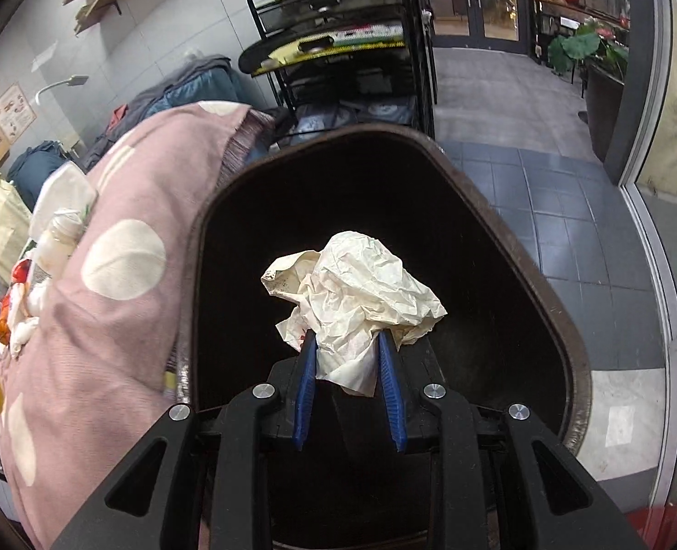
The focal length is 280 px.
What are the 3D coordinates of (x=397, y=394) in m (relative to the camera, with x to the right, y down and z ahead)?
(0.017, 0.036, 0.079)

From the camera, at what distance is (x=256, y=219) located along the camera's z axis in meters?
0.267

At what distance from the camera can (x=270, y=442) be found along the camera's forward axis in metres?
0.065

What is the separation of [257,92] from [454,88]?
67.70 inches

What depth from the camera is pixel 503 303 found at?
148 millimetres

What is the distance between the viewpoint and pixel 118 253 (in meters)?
0.151

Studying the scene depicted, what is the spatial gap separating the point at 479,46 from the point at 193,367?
14.253ft

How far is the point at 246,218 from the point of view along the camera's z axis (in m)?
0.257

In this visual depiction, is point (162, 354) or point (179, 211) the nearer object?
point (162, 354)

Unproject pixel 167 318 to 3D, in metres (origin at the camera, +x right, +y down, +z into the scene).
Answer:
(-0.110, 0.028, 0.156)

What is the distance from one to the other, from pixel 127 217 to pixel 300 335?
0.167 m

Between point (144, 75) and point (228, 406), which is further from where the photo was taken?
point (144, 75)

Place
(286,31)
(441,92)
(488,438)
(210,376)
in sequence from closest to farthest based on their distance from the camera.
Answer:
(488,438), (210,376), (286,31), (441,92)

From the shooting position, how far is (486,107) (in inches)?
62.38

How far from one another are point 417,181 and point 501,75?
295.3 centimetres

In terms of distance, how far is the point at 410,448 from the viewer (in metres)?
0.063

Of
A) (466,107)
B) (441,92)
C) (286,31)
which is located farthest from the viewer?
(441,92)

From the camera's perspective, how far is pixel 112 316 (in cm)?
12.4

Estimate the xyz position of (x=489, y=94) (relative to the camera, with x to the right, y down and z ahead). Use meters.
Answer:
(1.210, -1.465, 1.703)

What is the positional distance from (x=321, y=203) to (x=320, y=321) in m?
0.187

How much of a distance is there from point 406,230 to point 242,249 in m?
0.174

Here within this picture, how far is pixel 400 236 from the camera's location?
313mm

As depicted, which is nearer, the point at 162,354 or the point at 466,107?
the point at 162,354
